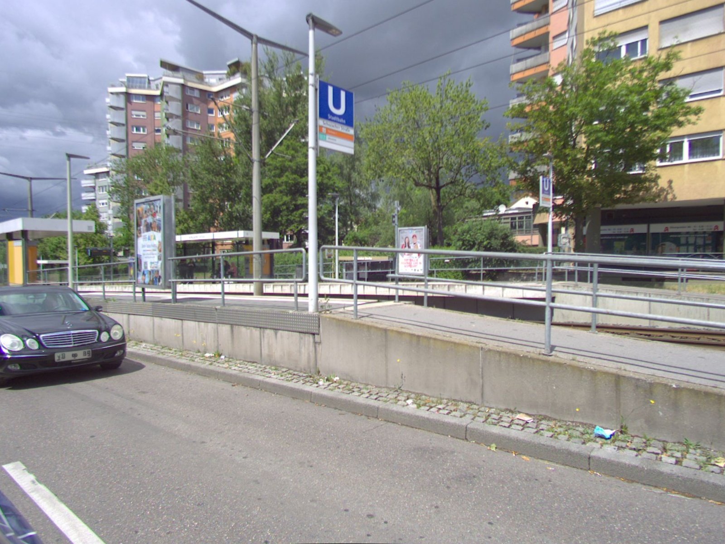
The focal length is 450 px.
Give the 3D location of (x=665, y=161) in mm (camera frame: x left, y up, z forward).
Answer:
(-14627, 5207, 22312)

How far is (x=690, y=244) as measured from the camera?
24.6 m

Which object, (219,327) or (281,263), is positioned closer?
(219,327)

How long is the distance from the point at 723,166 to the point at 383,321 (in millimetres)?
22522

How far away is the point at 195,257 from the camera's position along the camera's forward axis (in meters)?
8.09

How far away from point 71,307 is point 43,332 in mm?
1769

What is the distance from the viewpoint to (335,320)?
579 centimetres

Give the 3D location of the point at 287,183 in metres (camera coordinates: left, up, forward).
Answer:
(7.47, 8.52, 44.46)

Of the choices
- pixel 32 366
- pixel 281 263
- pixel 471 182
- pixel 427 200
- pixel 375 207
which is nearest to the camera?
pixel 32 366

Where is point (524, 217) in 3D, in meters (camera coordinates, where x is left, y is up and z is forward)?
(-20.13, 6.55, 56.96)

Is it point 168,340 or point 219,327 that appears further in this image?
point 168,340

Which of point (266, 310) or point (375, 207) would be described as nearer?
point (266, 310)

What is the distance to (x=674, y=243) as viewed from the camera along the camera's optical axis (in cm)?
2506

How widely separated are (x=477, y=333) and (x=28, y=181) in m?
41.5

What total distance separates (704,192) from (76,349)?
2508 centimetres

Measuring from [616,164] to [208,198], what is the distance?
127 feet

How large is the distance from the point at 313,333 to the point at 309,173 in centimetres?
210

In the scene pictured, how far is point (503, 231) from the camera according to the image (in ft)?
83.8

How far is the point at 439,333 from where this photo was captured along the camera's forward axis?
4.98m

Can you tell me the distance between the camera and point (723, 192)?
68.1 ft

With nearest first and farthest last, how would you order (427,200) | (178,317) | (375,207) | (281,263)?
1. (178,317)
2. (281,263)
3. (427,200)
4. (375,207)

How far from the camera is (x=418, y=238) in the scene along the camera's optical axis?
708 inches

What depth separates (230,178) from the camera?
1873 inches
